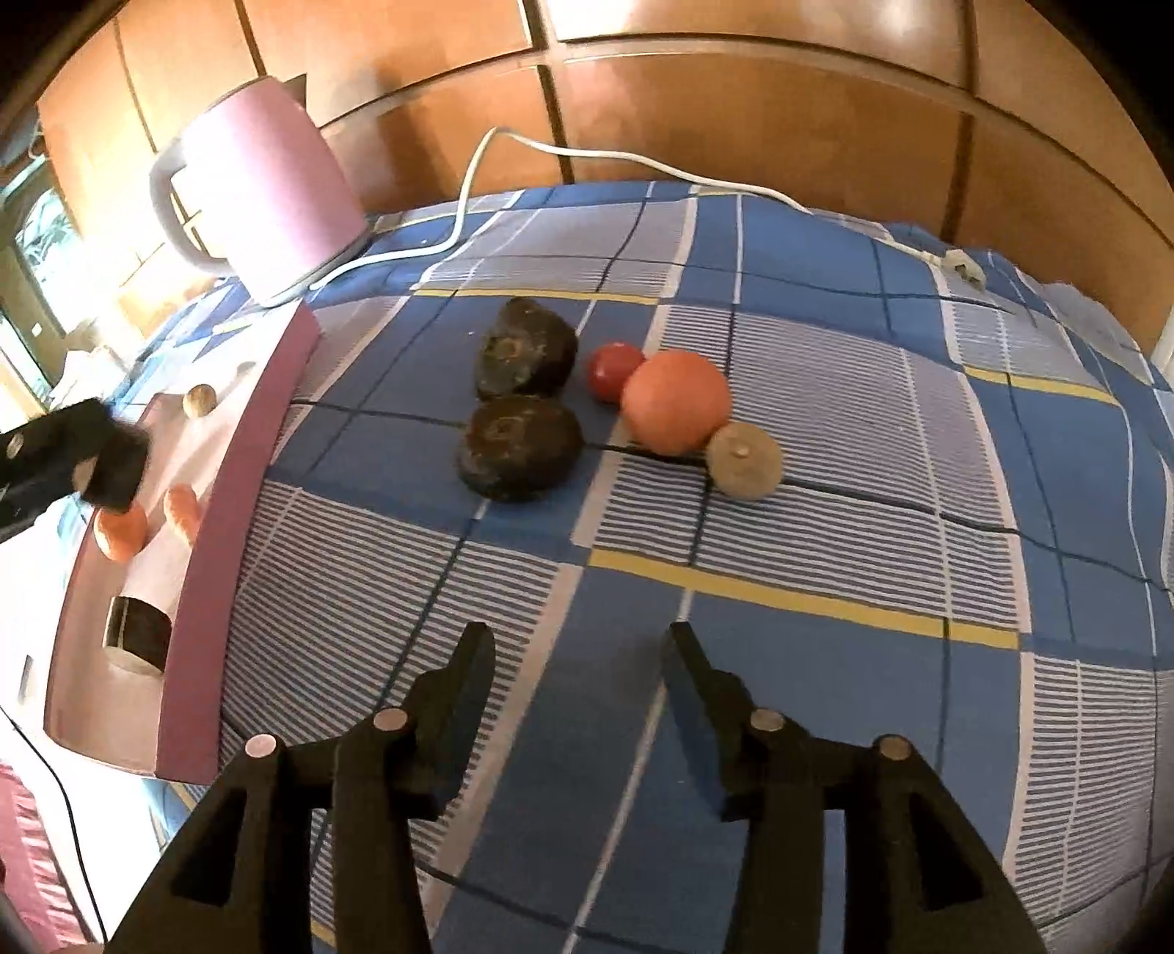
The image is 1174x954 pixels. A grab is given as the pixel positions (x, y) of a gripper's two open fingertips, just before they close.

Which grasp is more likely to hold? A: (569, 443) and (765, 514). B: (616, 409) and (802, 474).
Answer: B

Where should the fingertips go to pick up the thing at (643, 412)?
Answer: [[671, 489], [738, 400]]

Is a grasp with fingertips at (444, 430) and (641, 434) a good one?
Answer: No

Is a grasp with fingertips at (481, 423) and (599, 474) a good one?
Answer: Yes

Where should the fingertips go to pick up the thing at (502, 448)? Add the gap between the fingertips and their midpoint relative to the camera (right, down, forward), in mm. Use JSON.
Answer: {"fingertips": [[448, 454], [609, 469]], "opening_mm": 64, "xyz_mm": [-20, -19, 164]}

